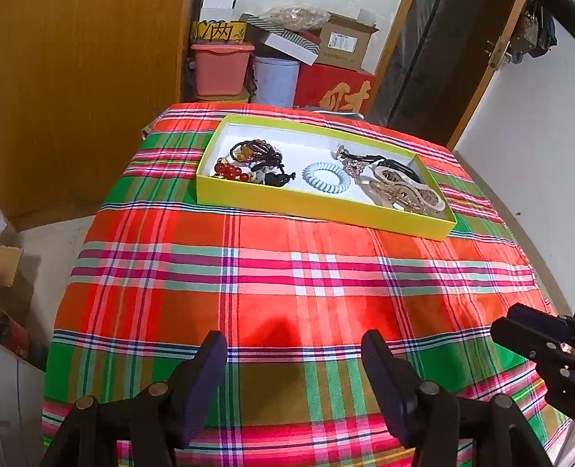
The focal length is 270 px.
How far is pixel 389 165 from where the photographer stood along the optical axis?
352 millimetres

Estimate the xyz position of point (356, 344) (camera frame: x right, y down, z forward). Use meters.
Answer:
(0.051, 0.081, 0.182)

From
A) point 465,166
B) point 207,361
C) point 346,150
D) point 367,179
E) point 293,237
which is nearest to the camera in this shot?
point 207,361

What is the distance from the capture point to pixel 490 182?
1532 mm

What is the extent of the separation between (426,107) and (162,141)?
2.082 metres

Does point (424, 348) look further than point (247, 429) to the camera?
Yes

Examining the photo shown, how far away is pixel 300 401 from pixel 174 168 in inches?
10.44

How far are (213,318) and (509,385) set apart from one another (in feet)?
0.935

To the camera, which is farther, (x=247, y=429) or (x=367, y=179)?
(x=367, y=179)

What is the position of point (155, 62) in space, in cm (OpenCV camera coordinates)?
(-34.4, -45.9, 54.1)

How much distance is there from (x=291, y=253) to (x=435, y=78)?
2.090 metres

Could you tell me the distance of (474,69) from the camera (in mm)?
1313

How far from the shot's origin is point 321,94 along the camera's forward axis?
1120 millimetres

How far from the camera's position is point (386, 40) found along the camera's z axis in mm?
1078

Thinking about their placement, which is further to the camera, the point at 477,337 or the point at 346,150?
the point at 346,150

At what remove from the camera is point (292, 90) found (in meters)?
1.017

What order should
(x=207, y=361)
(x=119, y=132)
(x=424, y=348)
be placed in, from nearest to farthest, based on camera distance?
(x=207, y=361)
(x=424, y=348)
(x=119, y=132)

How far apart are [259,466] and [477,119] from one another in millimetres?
2243

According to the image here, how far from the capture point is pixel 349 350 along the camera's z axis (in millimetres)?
178

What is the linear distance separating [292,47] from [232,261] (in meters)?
0.972

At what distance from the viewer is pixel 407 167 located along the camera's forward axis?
0.350 metres

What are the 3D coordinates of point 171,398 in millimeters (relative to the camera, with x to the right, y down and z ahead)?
(-37, 50, 66)

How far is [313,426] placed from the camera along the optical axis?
13.7 cm
